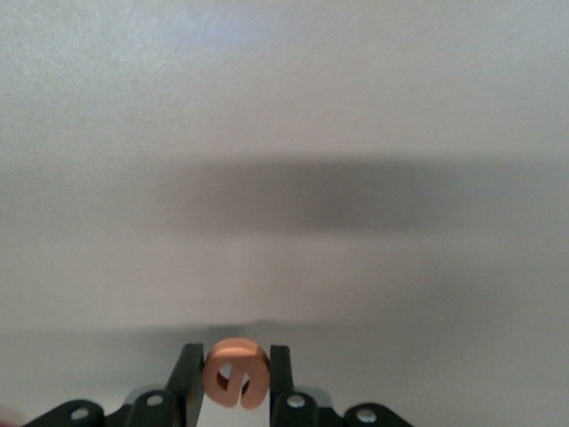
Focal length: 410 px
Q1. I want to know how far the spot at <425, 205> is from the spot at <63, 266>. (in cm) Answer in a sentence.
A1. The vector from the spot at <425, 205> to the spot at <63, 266> has a length of 15.5 cm.

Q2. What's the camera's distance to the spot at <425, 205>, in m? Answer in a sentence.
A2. Along the camera's viewing axis, the spot at <425, 205> is 0.175 m out.

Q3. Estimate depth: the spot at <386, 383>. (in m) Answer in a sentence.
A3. The distance between the lens and the spot at <386, 383> is 0.196 m.

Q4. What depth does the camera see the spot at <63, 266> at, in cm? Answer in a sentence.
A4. The distance from the camera to the spot at <63, 266> is 17.0 cm.

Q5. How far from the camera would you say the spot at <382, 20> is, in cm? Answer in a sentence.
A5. In this image, the depth of the spot at <382, 20> is roughly 15.6 cm.

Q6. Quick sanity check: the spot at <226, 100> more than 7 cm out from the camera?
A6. Yes

